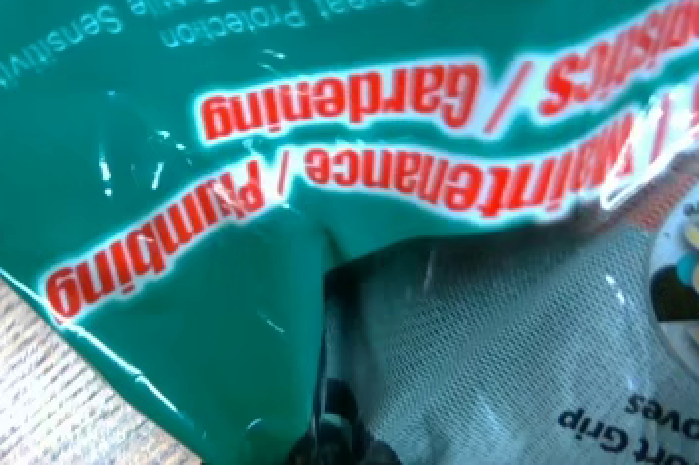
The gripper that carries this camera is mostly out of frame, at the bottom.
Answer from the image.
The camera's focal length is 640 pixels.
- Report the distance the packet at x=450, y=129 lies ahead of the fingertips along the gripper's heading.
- 0.012 m
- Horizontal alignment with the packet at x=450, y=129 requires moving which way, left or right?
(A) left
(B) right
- B
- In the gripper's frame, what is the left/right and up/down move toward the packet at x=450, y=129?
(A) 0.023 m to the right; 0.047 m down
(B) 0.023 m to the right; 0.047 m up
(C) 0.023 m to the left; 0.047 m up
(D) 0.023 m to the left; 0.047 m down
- B
